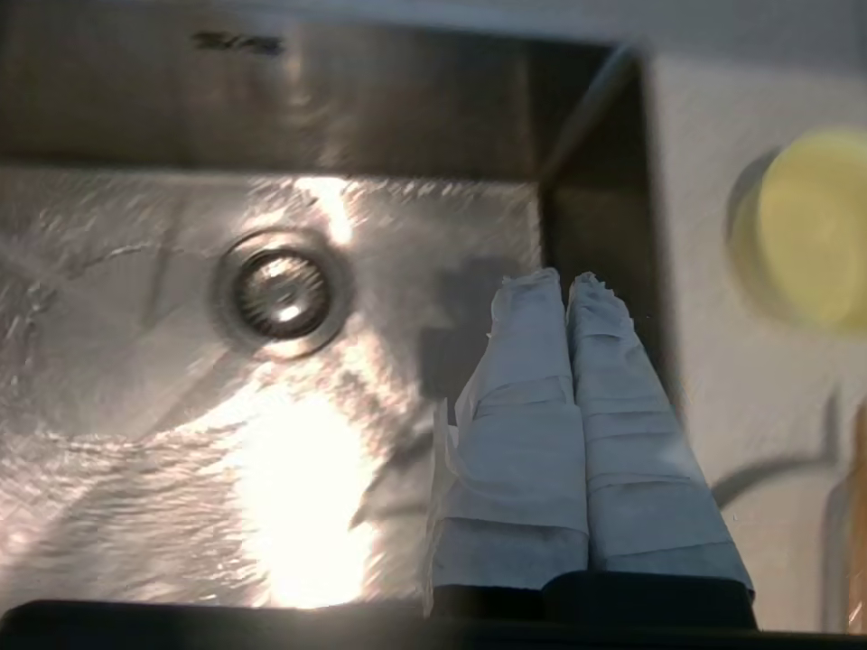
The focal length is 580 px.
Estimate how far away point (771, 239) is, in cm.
34.9
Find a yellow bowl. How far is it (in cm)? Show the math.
Pixel: (837, 245)
Opposite edges: (822, 327), (861, 131)
Size in the image = √((861 - 822)² + (327 - 131)²) = 200 px
Physical size ≈ 12.0 cm
Depth = focal length × physical size / size in the image = 580 × 12.0 / 200 = 34.8 cm
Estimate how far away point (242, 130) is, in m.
0.46
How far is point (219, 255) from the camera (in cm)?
51.1
